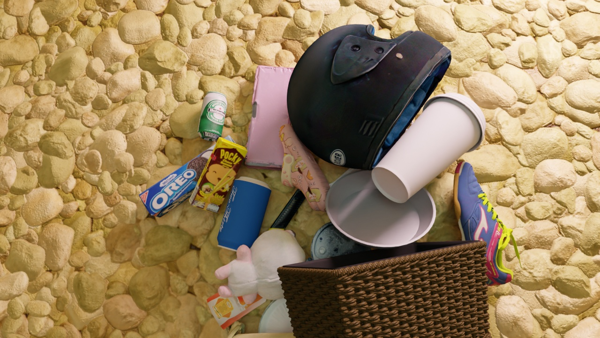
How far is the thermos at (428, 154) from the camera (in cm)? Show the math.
Edges: (374, 183), (478, 106)
Real size across the view ≈ 24.4 cm
Size in pixels = √((478 - 374)² + (183 - 106)²) = 129 px
Focal length ≈ 430 px
Distance = focal length · real size / size in pixels = 430 · 24.4 / 129 = 81.3 cm
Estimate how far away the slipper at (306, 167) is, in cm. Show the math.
Edges: (287, 121), (323, 210)
Real size across the view ≈ 19.3 cm
Size in pixels = √((323 - 287)² + (210 - 121)²) = 96 px
Distance = focal length · real size / size in pixels = 430 · 19.3 / 96 = 86.4 cm
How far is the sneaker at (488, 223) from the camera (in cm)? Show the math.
Edges: (454, 175), (512, 278)
Real size across the view ≈ 22.8 cm
Size in pixels = √((512 - 454)² + (278 - 175)²) = 118 px
Distance = focal length · real size / size in pixels = 430 · 22.8 / 118 = 83.1 cm
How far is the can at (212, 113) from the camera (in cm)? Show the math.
Edges: (217, 92), (208, 140)
Real size across the view ≈ 10.8 cm
Size in pixels = √((217 - 208)² + (140 - 92)²) = 49 px
Distance = focal length · real size / size in pixels = 430 · 10.8 / 49 = 94.8 cm
